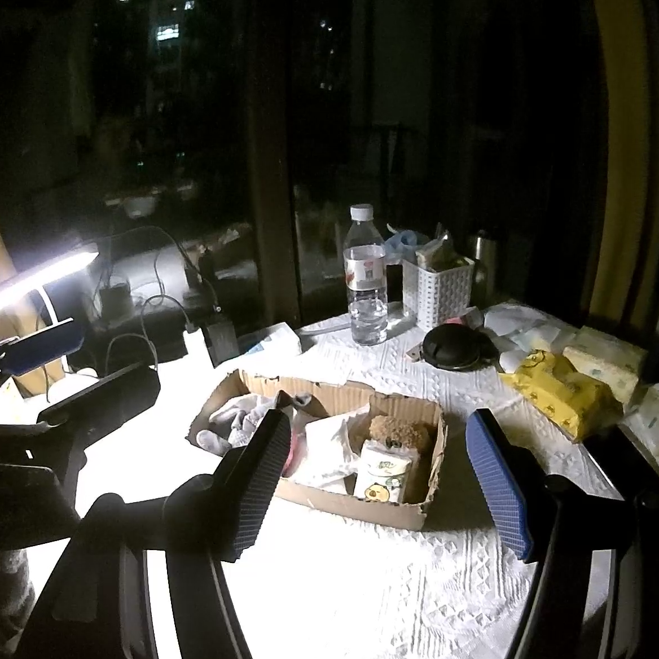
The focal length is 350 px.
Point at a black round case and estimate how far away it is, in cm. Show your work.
Location: (454, 349)
Edges: (459, 324), (459, 370)
Apparent size = 370 − 324 = 46 px
True size ≈ 7.1 cm
Distance = focal length × true size ÷ apparent size = 350 × 7.1 ÷ 46 = 54.0 cm
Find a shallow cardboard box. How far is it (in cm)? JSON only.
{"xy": [417, 510], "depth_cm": 26.2}
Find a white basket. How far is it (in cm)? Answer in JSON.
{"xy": [443, 293], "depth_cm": 57.2}
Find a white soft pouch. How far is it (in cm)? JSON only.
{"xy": [330, 451], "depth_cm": 33.8}
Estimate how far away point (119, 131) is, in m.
0.373
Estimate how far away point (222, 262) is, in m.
0.561
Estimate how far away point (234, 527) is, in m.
0.068
